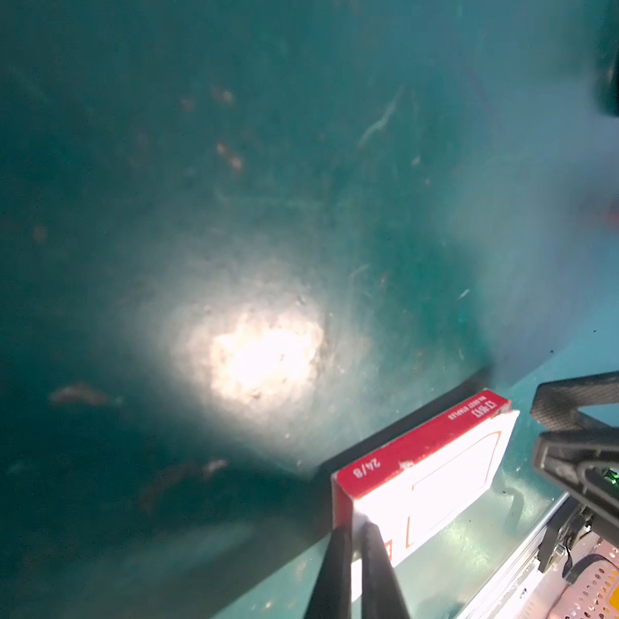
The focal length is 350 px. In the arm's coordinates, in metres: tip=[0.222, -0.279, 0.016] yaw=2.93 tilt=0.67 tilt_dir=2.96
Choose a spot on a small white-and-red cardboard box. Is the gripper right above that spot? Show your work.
Small white-and-red cardboard box: at (405, 488)
Spot straight below the gripper: (334, 518)
Offset right in the image: about 0.016 m
Offset up in the image: about 0.010 m
Image right, in the arm's axes = (cos(yaw), sin(yaw)) = (cos(2.93), sin(2.93)) = (-0.978, 0.210)
Image up, in the arm's axes = (-sin(yaw), cos(yaw)) = (-0.210, -0.978)
Move = offset right * image right + offset up * image up = 0.016 * (-0.978, 0.210) + 0.010 * (-0.210, -0.978) = (-0.018, -0.006) m
New position = tip + move = (0.222, -0.279) + (-0.018, -0.006) = (0.204, -0.285) m
Distance to move = sqrt((-0.018)^2 + (-0.006)^2) = 0.019 m
Lined up (within 0.02 m)? 0.019 < 0.02, so yes
